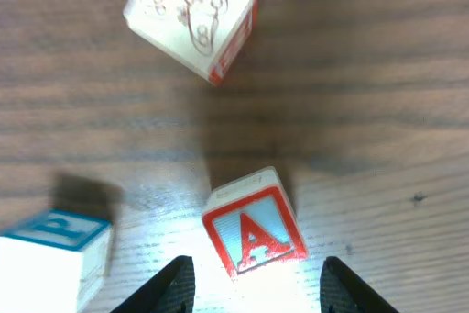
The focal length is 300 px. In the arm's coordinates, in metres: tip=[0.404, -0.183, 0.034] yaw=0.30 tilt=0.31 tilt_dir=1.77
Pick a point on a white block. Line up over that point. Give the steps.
White block: at (199, 28)
Spot straight below the gripper: (251, 257)
Error right in the picture ≈ -0.017 m
Error up in the picture ≈ 0.076 m
Picture right, in the arm's axes = (cos(yaw), sin(yaw)) = (cos(0.30), sin(0.30)) = (0.955, 0.296)
Picture up, in the arm's axes = (-sin(yaw), cos(yaw)) = (-0.296, 0.955)
Move = error right × picture right + error up × picture up = -0.017 × (0.955, 0.296) + 0.076 × (-0.296, 0.955) = (-0.039, 0.068) m
New position = tip + move = (0.404, -0.183) + (-0.039, 0.068) = (0.365, -0.115) m
Distance to move = √((-0.039)² + 0.068²) = 0.078 m
Lined up to begin with (within 0.02 m)? 0.078 ≥ 0.02, so no
